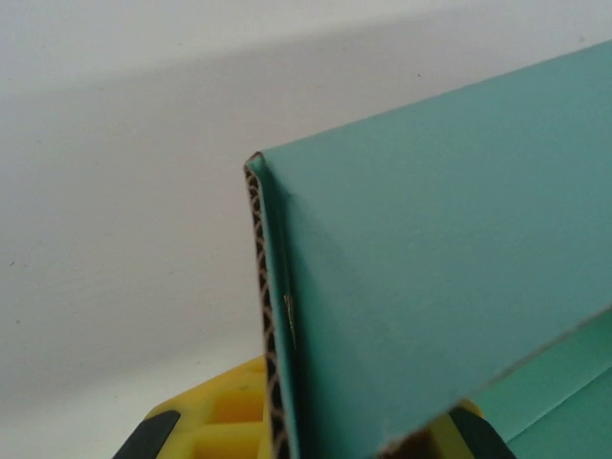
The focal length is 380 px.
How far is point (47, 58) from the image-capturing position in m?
0.175

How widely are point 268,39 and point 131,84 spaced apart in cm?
7.6

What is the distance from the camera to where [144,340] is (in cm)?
15.4

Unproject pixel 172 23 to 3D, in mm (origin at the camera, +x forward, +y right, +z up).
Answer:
(194, -68, 107)

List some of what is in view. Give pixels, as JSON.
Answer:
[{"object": "card", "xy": [431, 278]}]

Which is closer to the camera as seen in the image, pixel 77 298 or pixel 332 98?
pixel 77 298

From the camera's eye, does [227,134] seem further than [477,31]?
No

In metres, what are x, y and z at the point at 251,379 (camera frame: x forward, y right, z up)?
(0.074, -0.010, -0.030)

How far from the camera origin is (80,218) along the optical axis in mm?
161

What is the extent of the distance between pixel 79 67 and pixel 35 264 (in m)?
0.095

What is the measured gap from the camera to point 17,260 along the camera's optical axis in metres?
0.152

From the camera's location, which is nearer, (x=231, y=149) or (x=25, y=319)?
(x=25, y=319)

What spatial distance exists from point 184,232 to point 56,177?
6.0 cm

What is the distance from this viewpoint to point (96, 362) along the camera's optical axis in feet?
0.486

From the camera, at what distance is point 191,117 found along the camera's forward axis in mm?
183

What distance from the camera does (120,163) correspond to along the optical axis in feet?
0.558

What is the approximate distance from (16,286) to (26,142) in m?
0.064

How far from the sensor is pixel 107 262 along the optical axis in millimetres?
159
